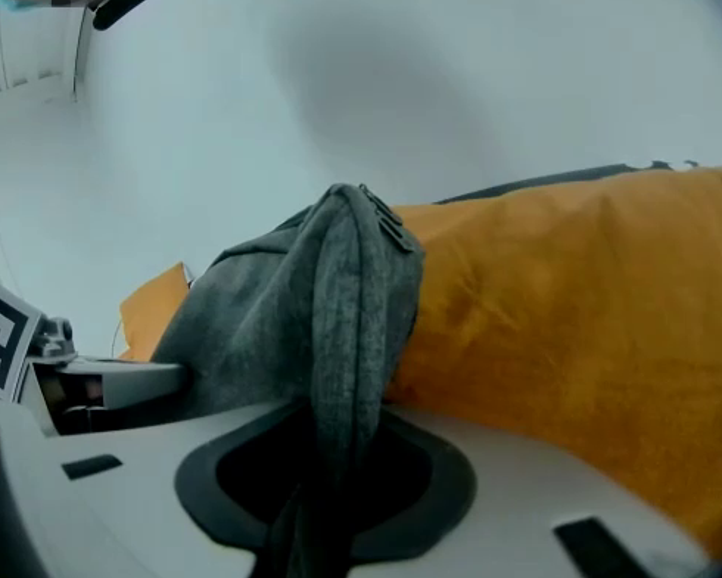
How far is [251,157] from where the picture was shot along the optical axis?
0.43 m

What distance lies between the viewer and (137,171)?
0.61 meters

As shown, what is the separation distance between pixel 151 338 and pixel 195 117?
0.79 metres

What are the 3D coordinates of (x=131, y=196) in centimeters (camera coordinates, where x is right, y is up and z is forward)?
(-113.4, 47.2, 71.9)

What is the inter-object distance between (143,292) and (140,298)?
1.19 inches

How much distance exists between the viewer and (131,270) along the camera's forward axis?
3.535 ft

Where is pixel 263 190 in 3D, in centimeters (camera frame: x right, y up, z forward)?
(-23.0, 23.7, 47.2)

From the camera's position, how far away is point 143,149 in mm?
540

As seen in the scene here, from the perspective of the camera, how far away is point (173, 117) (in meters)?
0.42

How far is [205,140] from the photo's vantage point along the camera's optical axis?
0.43 meters

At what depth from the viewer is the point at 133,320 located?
2.082 feet

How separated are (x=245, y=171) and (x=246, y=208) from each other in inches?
3.87

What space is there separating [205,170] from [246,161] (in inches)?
6.90

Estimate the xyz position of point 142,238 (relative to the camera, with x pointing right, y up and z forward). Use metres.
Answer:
(-1.216, 0.290, 0.878)

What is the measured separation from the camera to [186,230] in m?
0.67

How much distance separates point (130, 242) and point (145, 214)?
541 mm

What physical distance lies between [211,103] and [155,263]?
1054mm

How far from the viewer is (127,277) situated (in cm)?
106.1
